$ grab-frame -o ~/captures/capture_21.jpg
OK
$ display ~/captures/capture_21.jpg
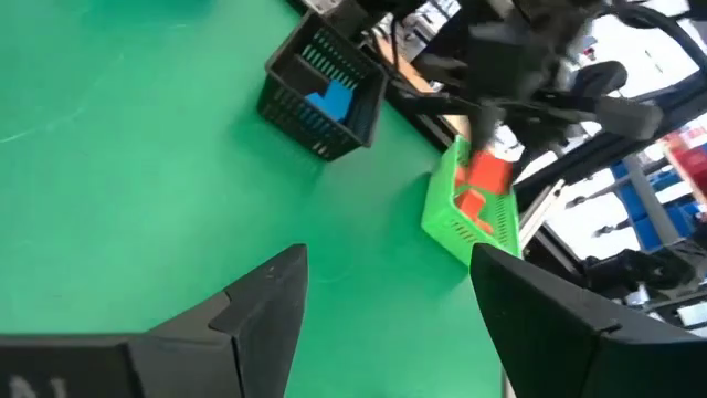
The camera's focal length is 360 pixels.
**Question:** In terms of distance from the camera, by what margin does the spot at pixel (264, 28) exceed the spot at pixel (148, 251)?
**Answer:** 20 cm

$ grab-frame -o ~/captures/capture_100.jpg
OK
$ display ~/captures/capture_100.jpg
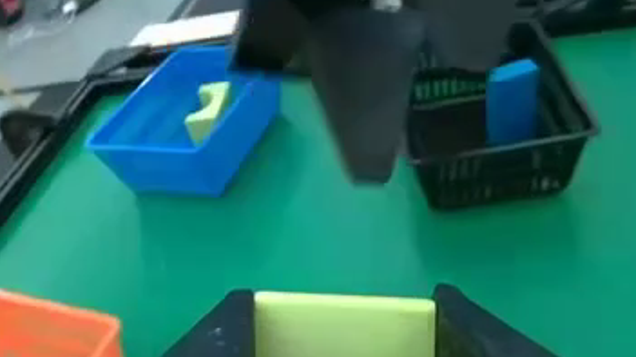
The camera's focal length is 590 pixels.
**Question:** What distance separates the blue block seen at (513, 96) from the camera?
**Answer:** 40 cm

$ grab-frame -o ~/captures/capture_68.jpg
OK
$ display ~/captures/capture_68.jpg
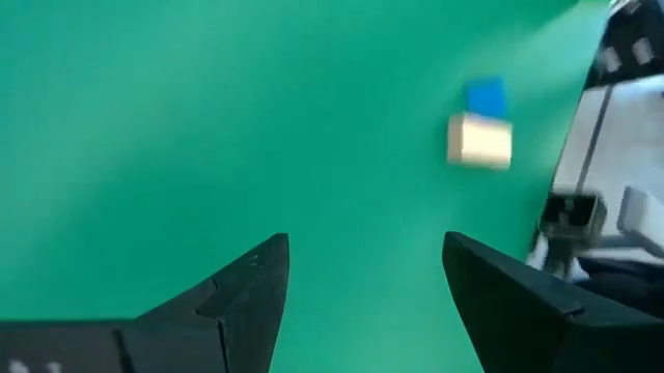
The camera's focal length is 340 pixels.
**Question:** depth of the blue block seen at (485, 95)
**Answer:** 28 cm

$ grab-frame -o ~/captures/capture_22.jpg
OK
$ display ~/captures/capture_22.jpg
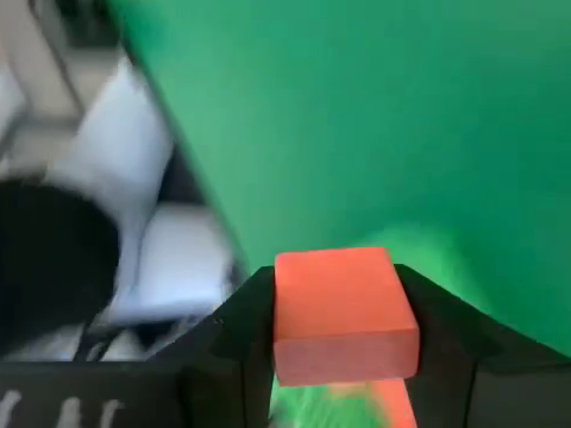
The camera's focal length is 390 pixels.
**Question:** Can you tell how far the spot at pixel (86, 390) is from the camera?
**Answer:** 3 cm

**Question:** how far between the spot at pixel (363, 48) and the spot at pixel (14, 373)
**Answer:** 18 cm

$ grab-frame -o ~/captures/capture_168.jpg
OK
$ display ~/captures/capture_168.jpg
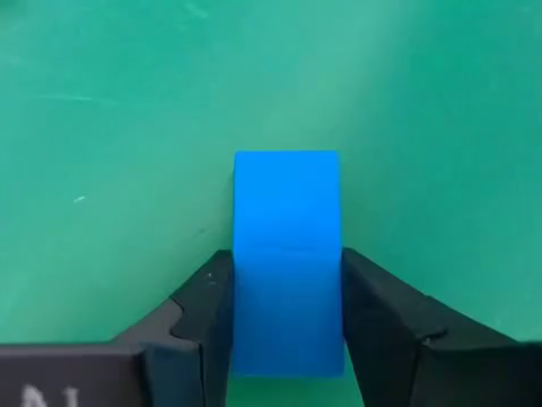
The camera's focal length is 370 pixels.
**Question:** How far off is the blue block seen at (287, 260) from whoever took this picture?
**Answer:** 10 cm

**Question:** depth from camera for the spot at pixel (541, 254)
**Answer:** 13 cm

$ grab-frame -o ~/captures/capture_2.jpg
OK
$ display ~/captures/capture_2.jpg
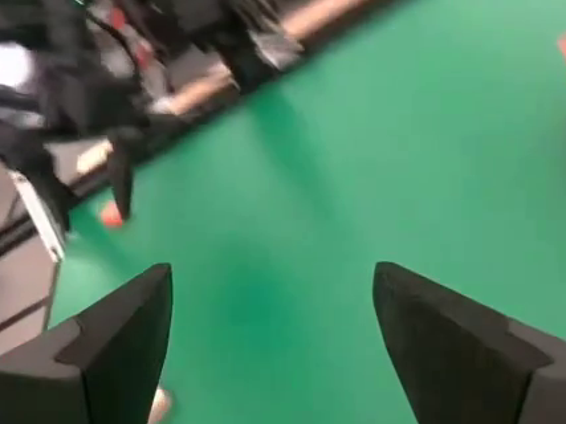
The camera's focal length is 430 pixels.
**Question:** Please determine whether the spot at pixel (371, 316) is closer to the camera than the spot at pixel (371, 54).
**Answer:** Yes

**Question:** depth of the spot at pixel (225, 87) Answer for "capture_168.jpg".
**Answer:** 12 cm

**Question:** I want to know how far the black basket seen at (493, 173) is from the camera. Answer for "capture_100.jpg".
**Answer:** 36 cm

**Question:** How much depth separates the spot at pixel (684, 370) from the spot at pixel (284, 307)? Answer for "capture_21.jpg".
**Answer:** 4 cm

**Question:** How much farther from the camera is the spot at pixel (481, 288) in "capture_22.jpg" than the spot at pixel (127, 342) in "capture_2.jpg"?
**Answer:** 10 cm

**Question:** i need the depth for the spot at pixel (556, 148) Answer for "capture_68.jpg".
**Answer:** 36 cm

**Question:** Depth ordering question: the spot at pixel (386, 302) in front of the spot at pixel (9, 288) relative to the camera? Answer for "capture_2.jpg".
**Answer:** Yes

